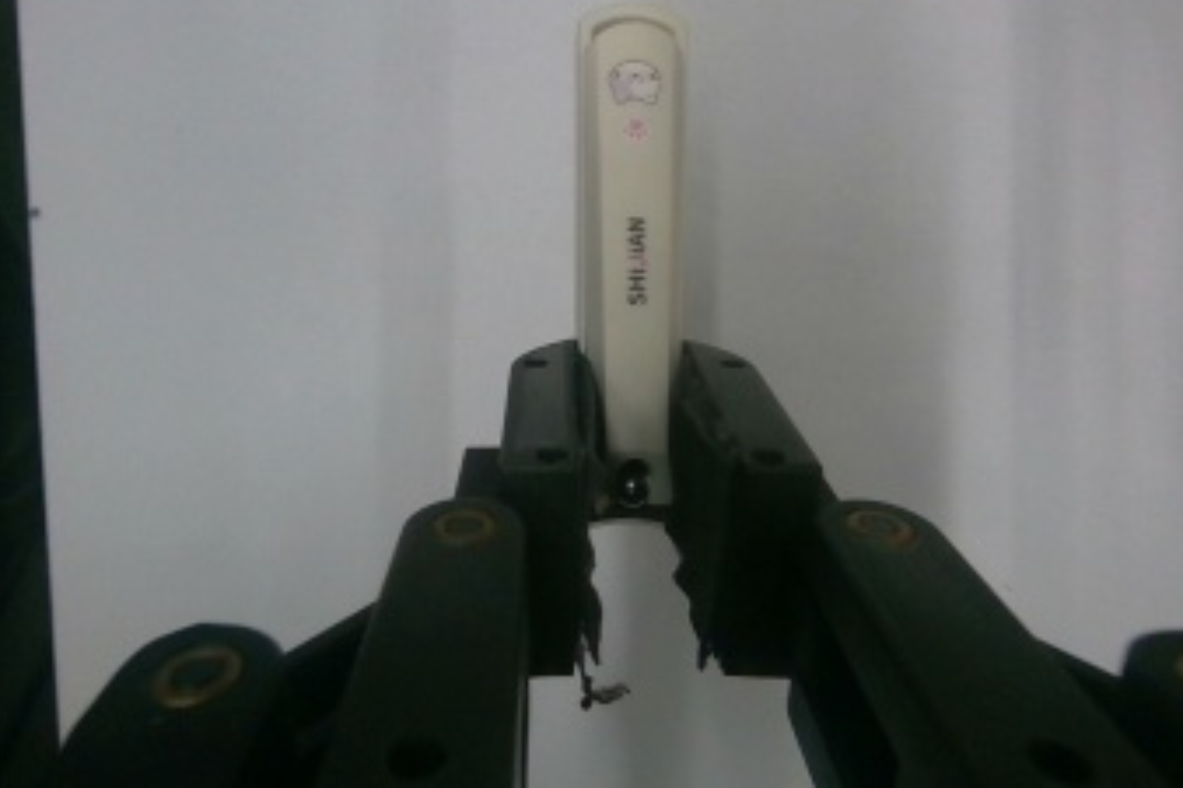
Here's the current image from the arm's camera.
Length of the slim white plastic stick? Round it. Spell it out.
two inches
